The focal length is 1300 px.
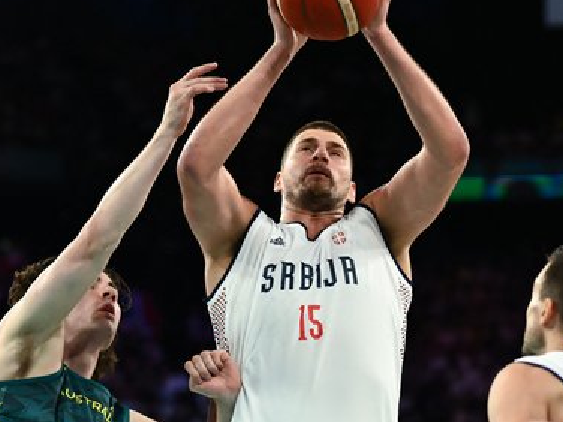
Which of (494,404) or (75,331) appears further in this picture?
(75,331)

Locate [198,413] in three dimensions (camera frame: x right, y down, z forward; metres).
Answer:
(-1.14, 2.78, 17.78)

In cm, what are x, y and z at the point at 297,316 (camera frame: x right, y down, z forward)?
(6, 44, 535)

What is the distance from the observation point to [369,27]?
5460 millimetres

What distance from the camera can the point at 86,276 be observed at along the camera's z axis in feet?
16.7

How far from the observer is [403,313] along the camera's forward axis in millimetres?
5570

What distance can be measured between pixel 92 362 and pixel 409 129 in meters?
17.0

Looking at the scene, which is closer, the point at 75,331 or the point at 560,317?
the point at 560,317

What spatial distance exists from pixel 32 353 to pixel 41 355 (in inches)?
1.4

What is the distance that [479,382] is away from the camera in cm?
1852

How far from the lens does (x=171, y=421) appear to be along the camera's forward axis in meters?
17.7

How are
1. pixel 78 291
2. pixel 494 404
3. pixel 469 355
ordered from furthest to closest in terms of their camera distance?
pixel 469 355
pixel 78 291
pixel 494 404

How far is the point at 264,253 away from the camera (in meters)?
5.56

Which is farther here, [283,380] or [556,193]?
[556,193]

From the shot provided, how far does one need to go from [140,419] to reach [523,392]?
7.94 feet

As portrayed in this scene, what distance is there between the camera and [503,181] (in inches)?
824

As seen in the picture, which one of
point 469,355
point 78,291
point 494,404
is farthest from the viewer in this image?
point 469,355

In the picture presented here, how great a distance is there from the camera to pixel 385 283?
18.0ft

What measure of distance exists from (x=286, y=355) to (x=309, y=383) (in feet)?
0.50

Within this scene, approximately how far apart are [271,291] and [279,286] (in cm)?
4

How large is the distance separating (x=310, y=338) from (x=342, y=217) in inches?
26.3

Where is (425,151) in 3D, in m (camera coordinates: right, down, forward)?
(0.61, -0.25, 5.44)

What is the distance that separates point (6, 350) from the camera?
5.19m
